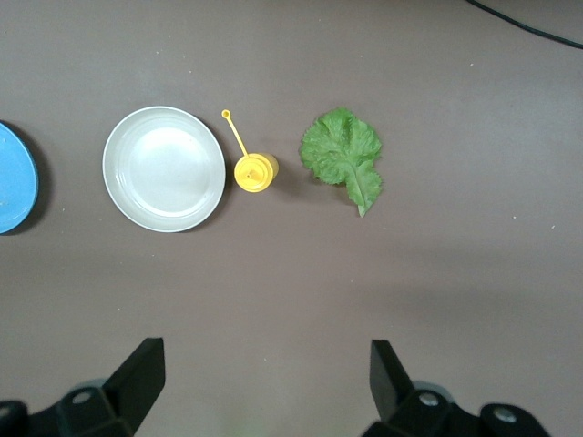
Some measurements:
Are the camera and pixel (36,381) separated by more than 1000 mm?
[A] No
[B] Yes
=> [A]
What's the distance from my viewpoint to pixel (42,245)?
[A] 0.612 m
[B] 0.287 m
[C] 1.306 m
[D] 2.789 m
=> [A]
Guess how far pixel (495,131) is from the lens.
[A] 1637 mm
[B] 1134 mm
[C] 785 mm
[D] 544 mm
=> [D]
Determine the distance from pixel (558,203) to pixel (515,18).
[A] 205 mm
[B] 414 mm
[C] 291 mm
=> [C]
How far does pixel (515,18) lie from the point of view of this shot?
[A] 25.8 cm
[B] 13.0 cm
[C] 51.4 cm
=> [C]
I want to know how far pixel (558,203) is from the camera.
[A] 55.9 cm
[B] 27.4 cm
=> [A]
